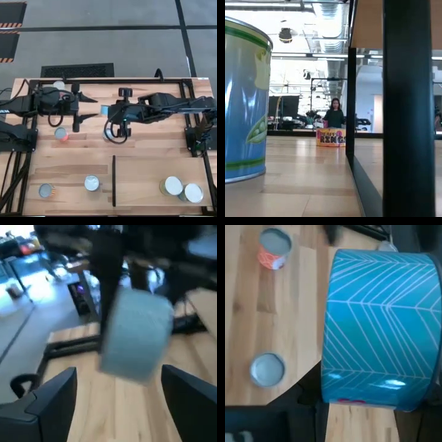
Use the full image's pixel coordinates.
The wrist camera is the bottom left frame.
<question>Find the depth of the can seen at x=135, y=334. Report lengths in inches. A rough figure will do.</question>
<answer>5</answer>
<question>Left or right of the gripper: the can seen at x=135, y=334?</question>
<answer>right</answer>
